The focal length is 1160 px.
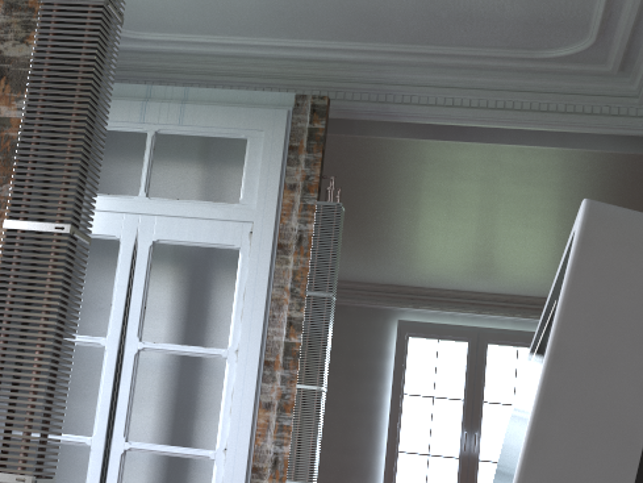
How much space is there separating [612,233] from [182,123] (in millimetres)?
5071

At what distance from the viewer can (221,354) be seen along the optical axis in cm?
501

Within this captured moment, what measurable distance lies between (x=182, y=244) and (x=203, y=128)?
53 cm

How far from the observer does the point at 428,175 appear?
723 centimetres

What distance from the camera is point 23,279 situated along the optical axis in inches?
72.9

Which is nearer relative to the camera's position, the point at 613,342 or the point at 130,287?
the point at 613,342

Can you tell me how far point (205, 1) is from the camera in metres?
4.83

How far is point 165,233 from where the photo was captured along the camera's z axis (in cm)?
516

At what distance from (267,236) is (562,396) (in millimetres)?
4852

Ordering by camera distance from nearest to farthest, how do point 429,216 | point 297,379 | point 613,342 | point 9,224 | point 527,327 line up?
point 613,342
point 9,224
point 297,379
point 429,216
point 527,327

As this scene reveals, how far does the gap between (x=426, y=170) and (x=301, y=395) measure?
2574mm

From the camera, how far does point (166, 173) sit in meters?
5.59

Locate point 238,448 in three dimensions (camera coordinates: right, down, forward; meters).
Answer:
(-0.35, 0.87, 4.91)

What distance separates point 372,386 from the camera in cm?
1145

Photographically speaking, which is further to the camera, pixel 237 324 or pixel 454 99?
pixel 454 99

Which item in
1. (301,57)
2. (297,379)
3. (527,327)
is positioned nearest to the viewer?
(297,379)

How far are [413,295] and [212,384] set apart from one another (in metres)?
6.29

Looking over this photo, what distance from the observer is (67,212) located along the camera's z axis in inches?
73.4

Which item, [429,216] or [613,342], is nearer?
[613,342]

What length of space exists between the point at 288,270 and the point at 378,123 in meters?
1.09

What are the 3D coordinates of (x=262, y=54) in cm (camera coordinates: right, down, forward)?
(-27, -86, 533)

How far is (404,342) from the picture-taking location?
37.3 ft

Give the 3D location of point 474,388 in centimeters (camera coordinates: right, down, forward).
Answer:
(146, 141, 1121)
